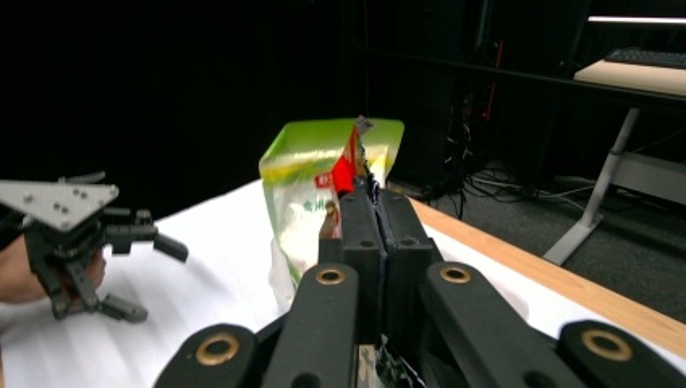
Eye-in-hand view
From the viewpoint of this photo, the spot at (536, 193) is 1.76m away.
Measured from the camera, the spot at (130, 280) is 0.45m away.
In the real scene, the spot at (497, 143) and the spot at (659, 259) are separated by 0.93m, point to point.
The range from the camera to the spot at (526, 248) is 1.49m.
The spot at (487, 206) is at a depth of 1.77m.
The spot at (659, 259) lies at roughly 1.42m from the camera.
